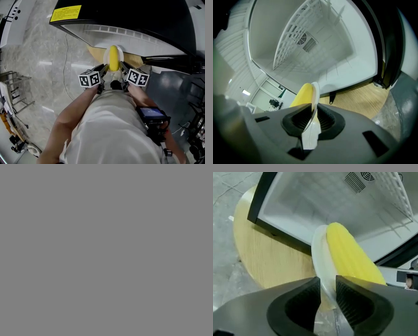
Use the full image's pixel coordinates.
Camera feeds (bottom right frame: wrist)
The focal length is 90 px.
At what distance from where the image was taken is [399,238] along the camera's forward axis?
23.9cm

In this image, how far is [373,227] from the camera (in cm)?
33.7

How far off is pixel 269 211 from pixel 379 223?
39.7 cm

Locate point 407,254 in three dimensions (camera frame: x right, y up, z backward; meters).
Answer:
(0.306, -0.018, -0.227)

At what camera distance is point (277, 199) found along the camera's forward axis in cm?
18.4

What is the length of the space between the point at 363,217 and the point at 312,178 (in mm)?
292

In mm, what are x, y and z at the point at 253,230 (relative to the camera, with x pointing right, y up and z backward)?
(-152, 51, -201)

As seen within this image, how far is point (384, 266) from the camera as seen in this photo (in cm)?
28.9

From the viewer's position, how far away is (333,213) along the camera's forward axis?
0.374 metres

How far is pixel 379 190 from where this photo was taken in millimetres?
266

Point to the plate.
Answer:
[319, 254]

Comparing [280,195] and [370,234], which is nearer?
[280,195]

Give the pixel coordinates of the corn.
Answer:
[350,257]

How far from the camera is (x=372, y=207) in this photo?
0.333 metres

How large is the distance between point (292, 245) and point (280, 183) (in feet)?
0.534

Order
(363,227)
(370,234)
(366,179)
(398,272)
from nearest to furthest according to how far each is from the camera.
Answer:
(398,272) → (366,179) → (370,234) → (363,227)

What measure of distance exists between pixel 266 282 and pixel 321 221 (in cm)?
24.6

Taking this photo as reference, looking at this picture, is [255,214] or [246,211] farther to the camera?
[246,211]

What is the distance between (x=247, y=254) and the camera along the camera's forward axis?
173 millimetres
